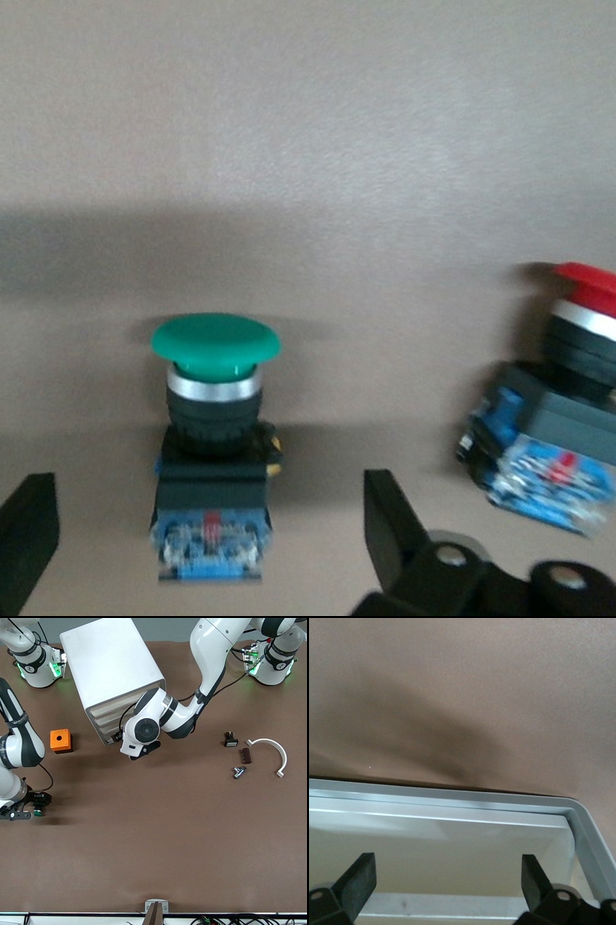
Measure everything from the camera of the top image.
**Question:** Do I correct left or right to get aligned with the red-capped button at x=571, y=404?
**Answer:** right

